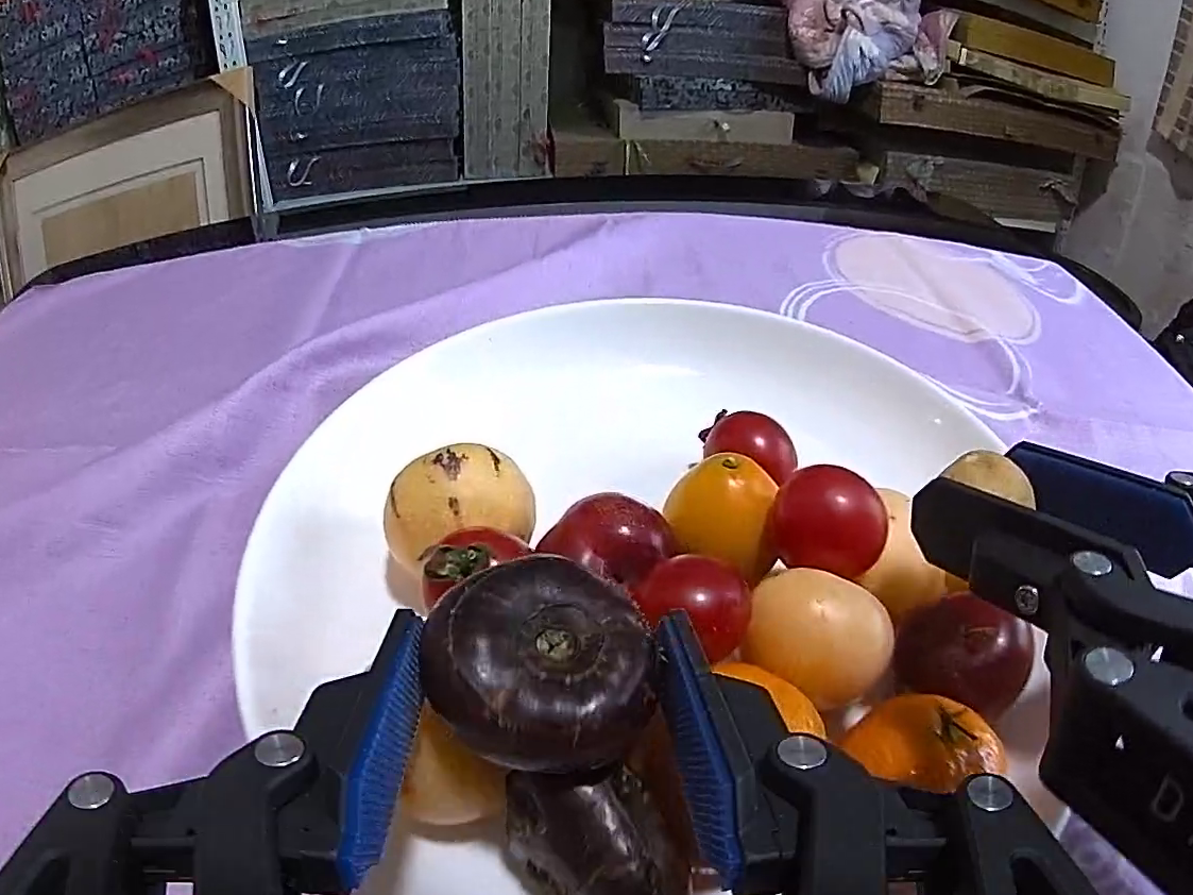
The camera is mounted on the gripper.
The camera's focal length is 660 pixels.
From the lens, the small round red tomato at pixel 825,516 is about 6 inches away.
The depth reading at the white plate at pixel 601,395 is 10 inches.
